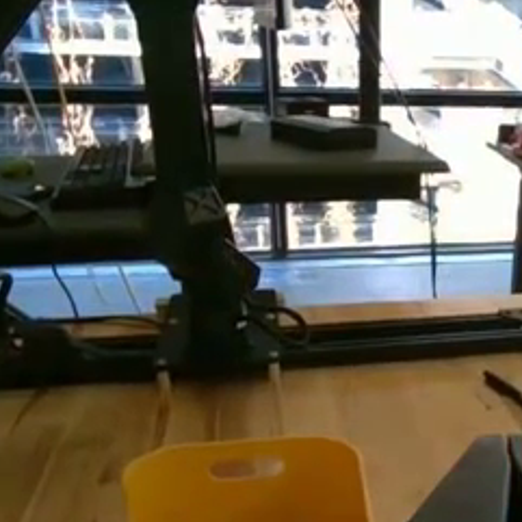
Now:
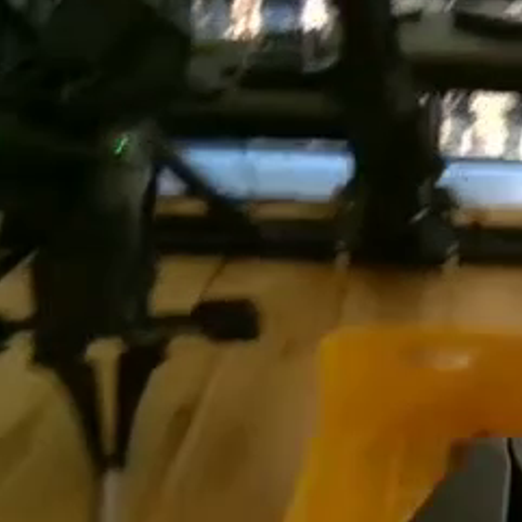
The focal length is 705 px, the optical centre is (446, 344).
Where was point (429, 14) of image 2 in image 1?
[248, 125]
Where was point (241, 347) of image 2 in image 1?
[53, 479]
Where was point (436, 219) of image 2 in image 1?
[257, 327]
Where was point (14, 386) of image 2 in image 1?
out of view
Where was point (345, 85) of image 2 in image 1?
[151, 208]
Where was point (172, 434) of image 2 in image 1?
out of view
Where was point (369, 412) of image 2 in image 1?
out of view
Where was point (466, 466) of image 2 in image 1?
on the gripper
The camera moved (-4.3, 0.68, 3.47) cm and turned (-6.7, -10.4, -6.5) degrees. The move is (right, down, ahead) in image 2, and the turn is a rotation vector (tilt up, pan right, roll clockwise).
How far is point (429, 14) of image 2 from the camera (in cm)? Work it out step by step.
Match in image 1: (248, 125)
Lens distortion: small
Corrected for the turn = (248, 125) rotated by (6.7, 10.4, 6.5) degrees = (406, 25)
Shift in x = 406 - 429 = -23 px
Pixels from centre = 406 - 446 = -40 px
Depth = (focal length * move right - pixels from centre * move ahead) / shift = (705 * (-4.3) - (-40) * 3.47) / (-23) = (-3031.5 - (-138.8)) / (-23) = -2892.7 / (-23) = 125.8 cm
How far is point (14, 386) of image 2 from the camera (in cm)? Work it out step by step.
Match in image 1: out of view, so can't triangulate
Depth ≈ 49.5 cm
